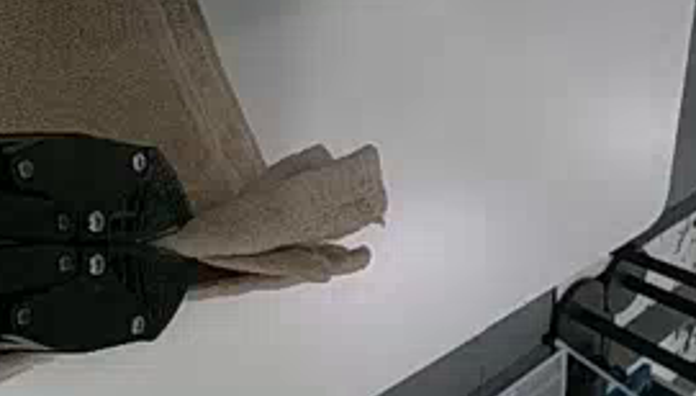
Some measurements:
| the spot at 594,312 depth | 89 inches |
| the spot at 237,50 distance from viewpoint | 13 inches |
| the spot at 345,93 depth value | 15 inches |
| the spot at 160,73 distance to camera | 12 inches |
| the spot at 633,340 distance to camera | 78 inches |
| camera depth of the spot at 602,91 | 21 inches |
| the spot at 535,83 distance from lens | 19 inches |
